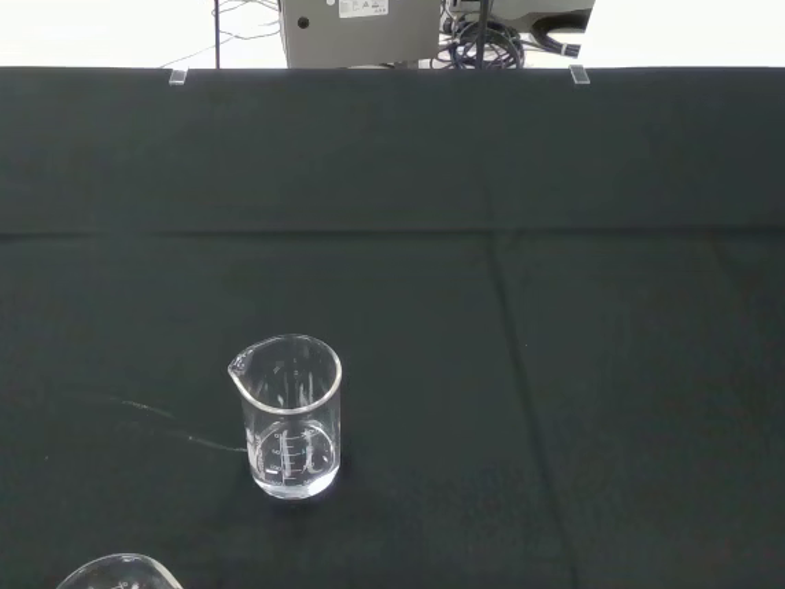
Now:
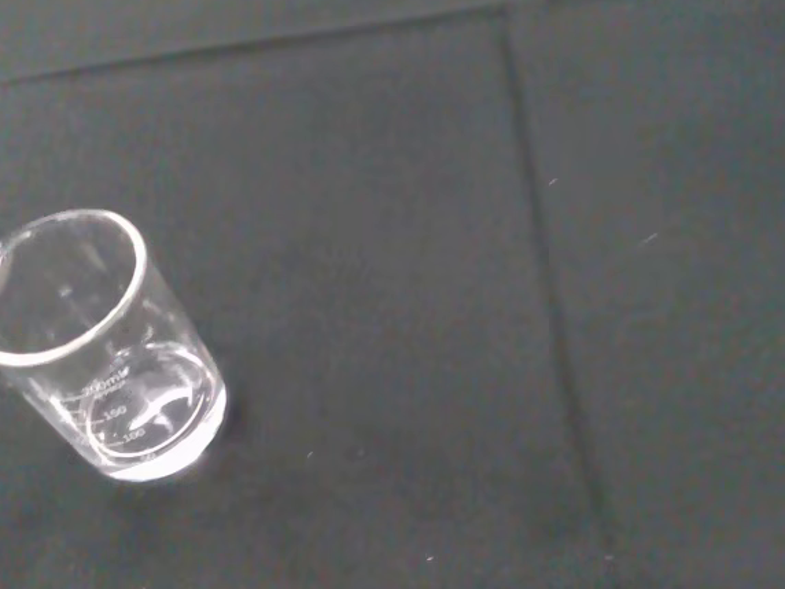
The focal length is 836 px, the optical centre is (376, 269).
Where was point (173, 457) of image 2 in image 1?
[314, 487]
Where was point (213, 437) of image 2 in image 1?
[334, 478]
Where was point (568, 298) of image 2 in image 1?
[538, 415]
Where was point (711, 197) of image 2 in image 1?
[616, 366]
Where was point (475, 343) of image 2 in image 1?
[486, 435]
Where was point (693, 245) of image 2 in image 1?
[607, 392]
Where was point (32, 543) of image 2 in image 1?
[227, 528]
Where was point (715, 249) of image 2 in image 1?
[619, 396]
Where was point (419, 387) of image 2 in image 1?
[455, 457]
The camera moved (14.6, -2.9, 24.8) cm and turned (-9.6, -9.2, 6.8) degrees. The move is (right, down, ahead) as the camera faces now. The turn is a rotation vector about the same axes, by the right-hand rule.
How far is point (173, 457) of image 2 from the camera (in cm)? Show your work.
Match in image 1: (314, 487)
Lens distortion: small
With the camera's turn undone = (314, 487) rotated by (9.6, 9.2, -6.8) degrees = (466, 341)
Shift in x = 466 − 173 = 293 px
Pixels from centre = 466 − 376 = 90 px
Depth = (focal length × move right − pixels from centre × move ahead) / shift = (836 × 14.6 − 90 × 24.8) / 293 = (12205.6 − 2232) / 293 = 9973.6 / 293 = 34.0 cm
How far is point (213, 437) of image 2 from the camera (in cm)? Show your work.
Match in image 1: (334, 478)
Lens distortion: small
With the camera's turn undone = (334, 478) rotated by (9.6, 9.2, -6.8) degrees = (484, 330)
Shift in x = 484 − 213 = 271 px
Pixels from centre = 484 − 376 = 108 px
Depth = (focal length × move right − pixels from centre × move ahead) / shift = (836 × 14.6 − 108 × 24.8) / 271 = (12205.6 − 2678.4) / 271 = 9527.2 / 271 = 35.2 cm
